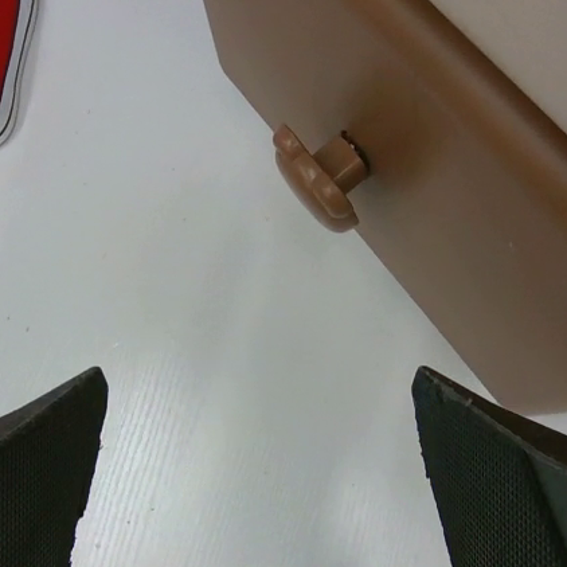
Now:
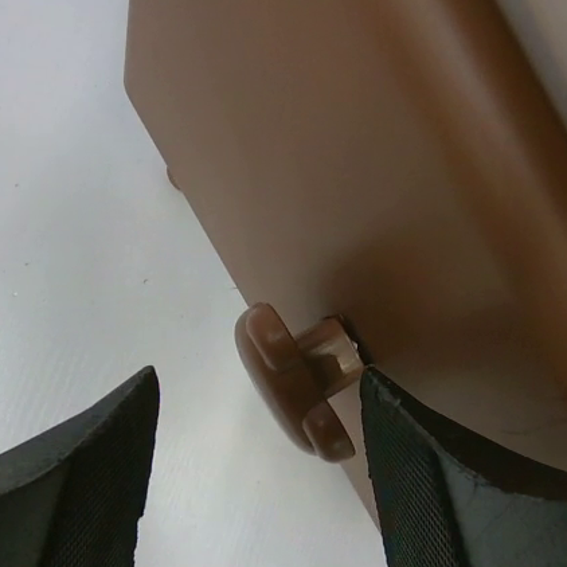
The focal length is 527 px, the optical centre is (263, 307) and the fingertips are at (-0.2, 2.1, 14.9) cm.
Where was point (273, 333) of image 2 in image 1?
[286, 140]
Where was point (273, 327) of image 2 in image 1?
[286, 136]
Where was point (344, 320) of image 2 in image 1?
[348, 135]
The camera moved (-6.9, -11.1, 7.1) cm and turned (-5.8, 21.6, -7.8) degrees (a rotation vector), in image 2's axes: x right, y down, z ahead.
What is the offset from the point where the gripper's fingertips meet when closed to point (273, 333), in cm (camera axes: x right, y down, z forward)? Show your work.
In image 1: (286, 140)
Lens distortion: small
With the camera's turn undone = (286, 140) rotated by (5.8, -21.6, 7.8) degrees = (107, 60)
Disparity in y = 60 − 333 = -273 px
Pixels from centre = 60 − 307 = -247 px
Depth = (focal length × move down − pixels from centre × move ahead) ÷ disparity = (527 × (-11.1) − (-247) × 7.1) ÷ (-273) = (-5849.7 − (-1753.7)) ÷ (-273) = -4096 ÷ (-273) = 15.0 cm
Right of the camera = (x − centre x) × depth ÷ focal length = (273 − 263) × 15.0 ÷ 527 = 0.3 cm
Down from the camera = (y − centre y) × depth ÷ focal length = (333 − 307) × 15.0 ÷ 527 = 0.7 cm
From the fingertips = (right, down, depth) − fingertips = (0.3, 0.7, 15.0) − (-0.2, 2.1, 14.9) = (0.5, -1.4, 0.1) cm
Is that point where the fingertips would close? maybe
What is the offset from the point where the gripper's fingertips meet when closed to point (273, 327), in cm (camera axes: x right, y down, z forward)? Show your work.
In image 1: (286, 136)
Lens distortion: small
With the camera's turn undone = (286, 136) rotated by (5.8, -21.6, 7.8) degrees = (108, 55)
Disparity in y = 55 − 327 = -272 px
Pixels from centre = 55 − 307 = -252 px
Depth = (focal length × move down − pixels from centre × move ahead) ÷ disparity = (527 × (-11.1) − (-252) × 7.1) ÷ (-272) = (-5849.7 − (-1789.2)) ÷ (-272) = -4060.5 ÷ (-272) = 14.9 cm
Right of the camera = (x − centre x) × depth ÷ focal length = (273 − 263) × 14.9 ÷ 527 = 0.3 cm
Down from the camera = (y − centre y) × depth ÷ focal length = (327 − 307) × 14.9 ÷ 527 = 0.6 cm
From the fingertips = (right, down, depth) − fingertips = (0.3, 0.6, 14.9) − (-0.2, 2.1, 14.9) = (0.5, -1.5, 0.0) cm
Is that point where the fingertips would close? maybe
